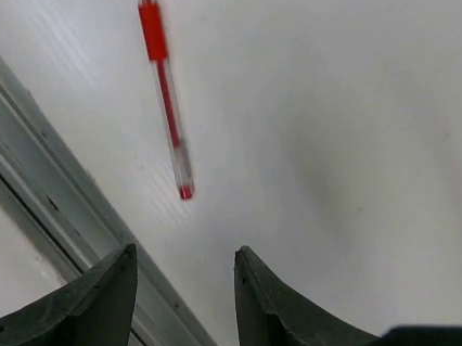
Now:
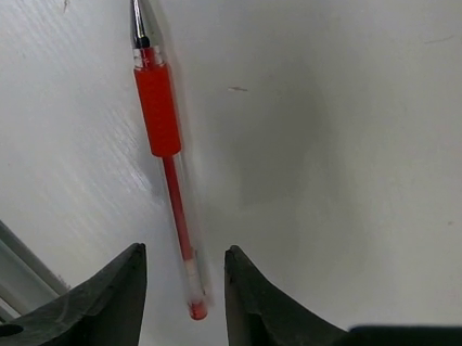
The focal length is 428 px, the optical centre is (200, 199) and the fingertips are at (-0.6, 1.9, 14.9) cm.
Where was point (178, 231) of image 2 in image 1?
[168, 118]
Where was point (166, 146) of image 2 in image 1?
[158, 52]
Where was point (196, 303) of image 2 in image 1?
[184, 185]
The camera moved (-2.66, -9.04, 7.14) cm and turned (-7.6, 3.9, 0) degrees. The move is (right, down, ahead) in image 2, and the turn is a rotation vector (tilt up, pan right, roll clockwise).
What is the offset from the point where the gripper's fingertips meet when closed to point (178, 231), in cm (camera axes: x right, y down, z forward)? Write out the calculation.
Match in image 1: (168, 118)
Lens distortion: small
Without the rotation = (168, 118) rotated by (7.6, -3.9, 0) degrees = (137, 56)
Parallax in y = 56 - 231 = -175 px
Pixels from centre = 56 - 199 = -143 px
Depth = (focal length * move down - pixels from centre * move ahead) / parallax = (428 * (-9.04) - (-143) * 7.14) / (-175) = (-3869.12 - (-1021.02)) / (-175) = -2848.1 / (-175) = 16.3 cm
Right of the camera = (x - centre x) * depth / focal length = (178 - 200) * 16.3 / 428 = -0.8 cm
Down from the camera = (y - centre y) * depth / focal length = (231 - 199) * 16.3 / 428 = 1.2 cm
Offset = (right, down, depth) - fingertips = (-0.8, 1.2, 16.3) - (-0.6, 1.9, 14.9) = (-0.2, -0.7, 1.4) cm
Would the fingertips close on that exact spot? maybe
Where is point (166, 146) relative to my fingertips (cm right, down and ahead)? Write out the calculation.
Match in image 1: (158, 52)
Lens distortion: small
Without the rotation = (158, 52) rotated by (7.6, -3.9, 0) degrees = (125, -17)
Parallax in y = -17 - 146 = -163 px
Pixels from centre = -17 - 199 = -216 px
Depth = (focal length * move down - pixels from centre * move ahead) / parallax = (428 * (-9.04) - (-216) * 7.14) / (-163) = (-3869.12 - (-1542.24)) / (-163) = -2326.88 / (-163) = 14.3 cm
Right of the camera = (x - centre x) * depth / focal length = (166 - 200) * 14.3 / 428 = -1.1 cm
Down from the camera = (y - centre y) * depth / focal length = (146 - 199) * 14.3 / 428 = -1.8 cm
Offset = (right, down, depth) - fingertips = (-1.1, -1.8, 14.3) - (-0.6, 1.9, 14.9) = (-0.5, -3.7, -0.6) cm
Would the fingertips close on that exact spot? no
